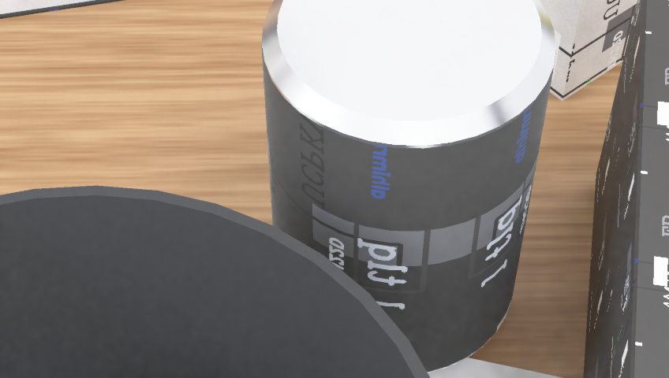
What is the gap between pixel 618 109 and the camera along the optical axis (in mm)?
387

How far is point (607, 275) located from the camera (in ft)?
1.155

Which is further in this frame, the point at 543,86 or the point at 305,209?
the point at 305,209

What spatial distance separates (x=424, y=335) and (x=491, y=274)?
2.7 centimetres

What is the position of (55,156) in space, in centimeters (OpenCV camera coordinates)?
(-9.6, -1.1, 44.2)

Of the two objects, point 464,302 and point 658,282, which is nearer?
point 658,282

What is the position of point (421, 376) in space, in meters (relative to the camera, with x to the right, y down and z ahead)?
(0.019, 0.040, 0.273)

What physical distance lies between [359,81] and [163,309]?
82 millimetres

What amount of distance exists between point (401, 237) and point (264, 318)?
0.132 ft

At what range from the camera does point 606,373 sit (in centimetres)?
32.4

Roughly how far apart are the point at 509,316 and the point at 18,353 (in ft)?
0.489

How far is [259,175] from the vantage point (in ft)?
1.433

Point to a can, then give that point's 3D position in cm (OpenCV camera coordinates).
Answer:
(410, 151), at (1.8, -0.9, 30.2)

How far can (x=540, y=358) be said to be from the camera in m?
0.389

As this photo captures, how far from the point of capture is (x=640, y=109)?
1.081ft

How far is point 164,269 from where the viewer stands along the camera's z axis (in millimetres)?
324

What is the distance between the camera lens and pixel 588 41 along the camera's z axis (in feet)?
1.451

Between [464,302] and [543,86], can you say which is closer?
[543,86]
